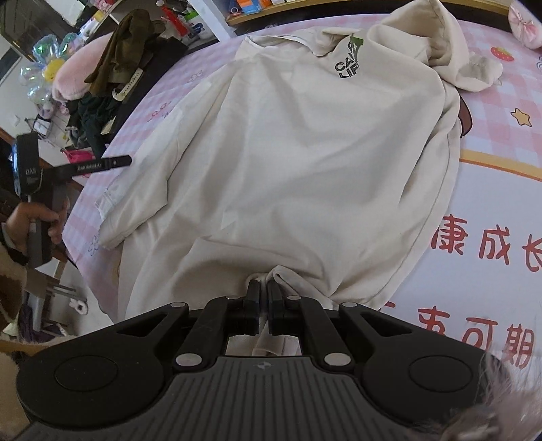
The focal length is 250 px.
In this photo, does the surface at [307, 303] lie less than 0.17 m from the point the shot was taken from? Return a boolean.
true
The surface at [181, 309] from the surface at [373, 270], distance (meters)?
0.112 m
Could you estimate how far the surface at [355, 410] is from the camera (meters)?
0.037 m
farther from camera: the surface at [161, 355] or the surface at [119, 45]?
the surface at [119, 45]
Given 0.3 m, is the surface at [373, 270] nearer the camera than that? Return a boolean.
true
